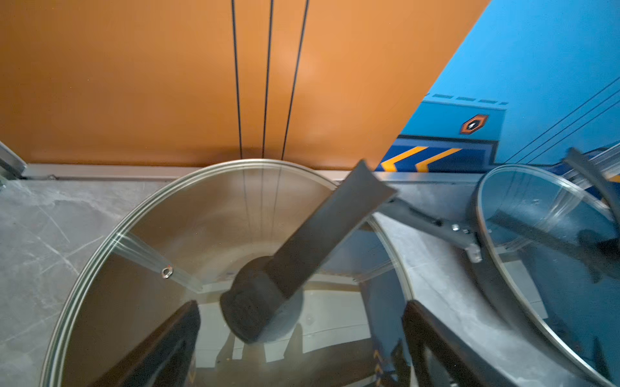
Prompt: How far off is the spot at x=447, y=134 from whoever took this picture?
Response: The spot at x=447, y=134 sits about 40.5 cm away.

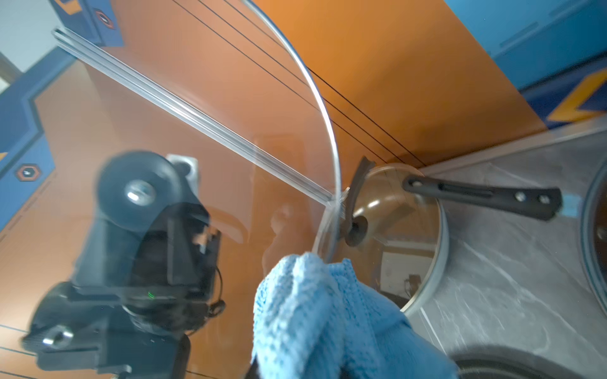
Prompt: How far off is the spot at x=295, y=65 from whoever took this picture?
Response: The spot at x=295, y=65 sits about 41.9 cm away.

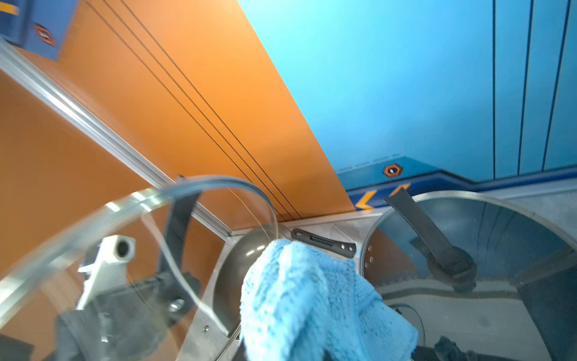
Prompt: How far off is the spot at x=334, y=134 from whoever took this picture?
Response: The spot at x=334, y=134 sits about 48.1 cm away.

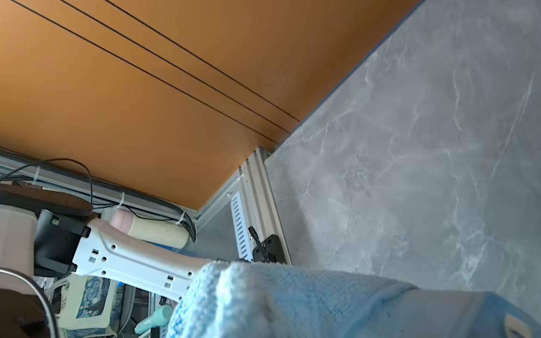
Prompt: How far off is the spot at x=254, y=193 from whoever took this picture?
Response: The spot at x=254, y=193 sits about 65.6 cm away.

